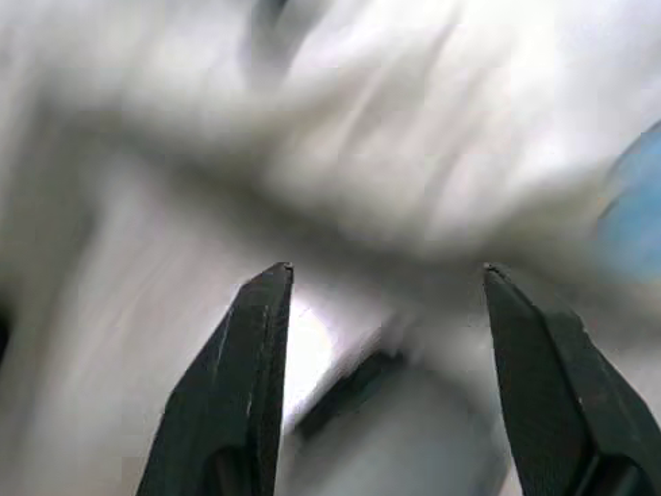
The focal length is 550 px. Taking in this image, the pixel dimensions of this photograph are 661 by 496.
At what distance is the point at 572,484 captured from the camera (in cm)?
7.4

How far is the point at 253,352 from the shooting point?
81 mm

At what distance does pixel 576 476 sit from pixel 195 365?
5.4 cm

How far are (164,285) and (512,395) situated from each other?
1.793 feet

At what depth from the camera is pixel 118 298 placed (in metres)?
0.627

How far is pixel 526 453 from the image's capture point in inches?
3.54

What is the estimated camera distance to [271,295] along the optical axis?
95 millimetres

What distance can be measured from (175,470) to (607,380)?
5.8 cm

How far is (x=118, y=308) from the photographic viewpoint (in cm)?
62.7

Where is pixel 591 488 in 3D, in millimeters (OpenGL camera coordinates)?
(33, -31, -71)

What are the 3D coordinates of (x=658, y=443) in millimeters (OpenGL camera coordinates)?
(41, -25, -70)

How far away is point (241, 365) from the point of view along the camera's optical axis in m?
0.079

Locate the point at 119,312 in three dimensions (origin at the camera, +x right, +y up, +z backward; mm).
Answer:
(-237, -72, -627)

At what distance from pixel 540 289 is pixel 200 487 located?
2.56 inches

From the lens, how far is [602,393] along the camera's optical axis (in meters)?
0.074

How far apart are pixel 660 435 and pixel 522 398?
0.023m

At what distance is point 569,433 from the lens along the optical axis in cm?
7.4
